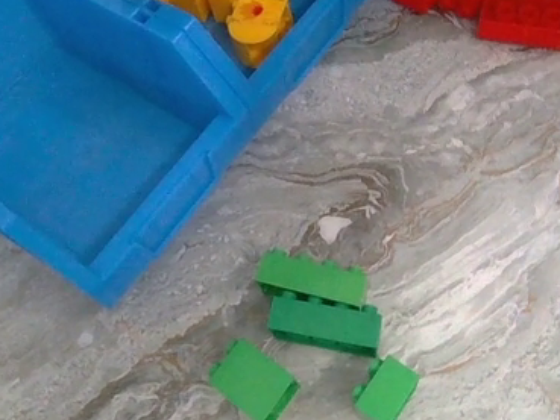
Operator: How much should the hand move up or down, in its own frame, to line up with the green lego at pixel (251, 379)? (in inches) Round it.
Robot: Down: 7 in.
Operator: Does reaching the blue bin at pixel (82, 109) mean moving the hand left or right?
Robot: Left.
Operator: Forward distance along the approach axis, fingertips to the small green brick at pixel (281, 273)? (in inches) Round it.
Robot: About 9 in.
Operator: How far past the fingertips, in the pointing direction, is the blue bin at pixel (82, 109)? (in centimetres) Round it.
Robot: About 39 cm.
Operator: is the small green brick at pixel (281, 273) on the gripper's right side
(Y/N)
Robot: Y.
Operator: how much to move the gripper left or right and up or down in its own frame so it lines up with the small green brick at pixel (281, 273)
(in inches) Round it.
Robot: Right: 1 in / down: 5 in.
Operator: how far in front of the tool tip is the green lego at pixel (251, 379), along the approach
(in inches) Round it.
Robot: About 7 in.
